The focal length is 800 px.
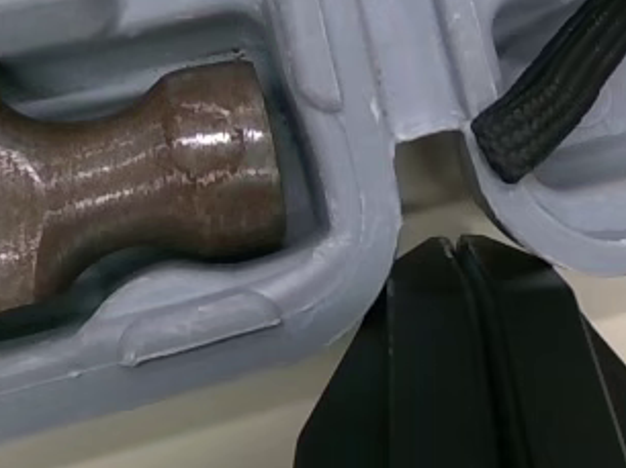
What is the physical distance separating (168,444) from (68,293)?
0.027m

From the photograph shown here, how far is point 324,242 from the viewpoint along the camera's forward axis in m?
0.079

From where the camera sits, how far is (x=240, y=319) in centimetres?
7.8

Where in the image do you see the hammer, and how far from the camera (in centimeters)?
(9,205), 7.9 centimeters

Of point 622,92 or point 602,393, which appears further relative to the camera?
point 622,92

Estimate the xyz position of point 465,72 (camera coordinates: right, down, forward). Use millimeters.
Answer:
(15, -16, 79)

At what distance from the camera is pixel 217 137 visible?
0.261 feet

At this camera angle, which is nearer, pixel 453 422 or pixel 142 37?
pixel 453 422

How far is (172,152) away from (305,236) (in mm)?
16

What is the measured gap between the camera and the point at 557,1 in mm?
84

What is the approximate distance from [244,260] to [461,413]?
0.092ft

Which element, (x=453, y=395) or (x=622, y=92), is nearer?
(x=453, y=395)

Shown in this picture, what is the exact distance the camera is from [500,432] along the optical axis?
6.7 centimetres

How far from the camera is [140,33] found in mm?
87

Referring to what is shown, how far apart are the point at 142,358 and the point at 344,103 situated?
0.102ft

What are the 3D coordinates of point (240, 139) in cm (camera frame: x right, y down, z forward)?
(-0.7, -0.9, 7.9)

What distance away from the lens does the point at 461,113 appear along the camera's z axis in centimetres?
8.0

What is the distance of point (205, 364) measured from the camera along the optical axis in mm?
78
